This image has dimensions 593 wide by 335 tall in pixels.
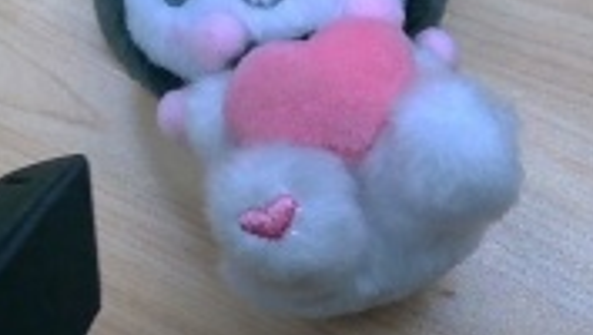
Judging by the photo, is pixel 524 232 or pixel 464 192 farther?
pixel 524 232

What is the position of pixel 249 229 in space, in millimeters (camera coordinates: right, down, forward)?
(-7, 9, 106)

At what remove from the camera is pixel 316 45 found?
4.57 inches

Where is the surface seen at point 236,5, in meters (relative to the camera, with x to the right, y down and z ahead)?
(-0.011, -0.028, 0.128)

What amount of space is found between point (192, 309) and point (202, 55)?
0.052m

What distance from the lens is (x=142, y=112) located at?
6.58 inches

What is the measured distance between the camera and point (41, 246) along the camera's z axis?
0.268 ft

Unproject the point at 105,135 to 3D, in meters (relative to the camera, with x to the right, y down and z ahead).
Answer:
(-0.043, -0.007, 0.164)

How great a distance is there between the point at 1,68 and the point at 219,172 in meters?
0.086

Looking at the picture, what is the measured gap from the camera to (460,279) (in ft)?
0.492

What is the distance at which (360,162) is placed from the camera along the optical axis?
0.362 ft

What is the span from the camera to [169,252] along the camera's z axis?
0.152m

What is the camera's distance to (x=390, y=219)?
109 millimetres

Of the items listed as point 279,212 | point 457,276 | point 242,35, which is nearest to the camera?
point 279,212

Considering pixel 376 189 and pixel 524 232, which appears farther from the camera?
pixel 524 232

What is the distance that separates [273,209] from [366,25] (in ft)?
0.116

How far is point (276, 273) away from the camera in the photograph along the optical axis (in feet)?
0.350

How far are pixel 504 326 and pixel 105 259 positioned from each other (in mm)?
83

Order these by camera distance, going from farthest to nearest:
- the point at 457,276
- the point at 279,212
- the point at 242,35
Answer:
1. the point at 457,276
2. the point at 242,35
3. the point at 279,212

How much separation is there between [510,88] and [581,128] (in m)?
0.018

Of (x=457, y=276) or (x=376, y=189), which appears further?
(x=457, y=276)

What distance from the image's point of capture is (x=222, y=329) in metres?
0.145

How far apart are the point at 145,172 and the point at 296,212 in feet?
0.212
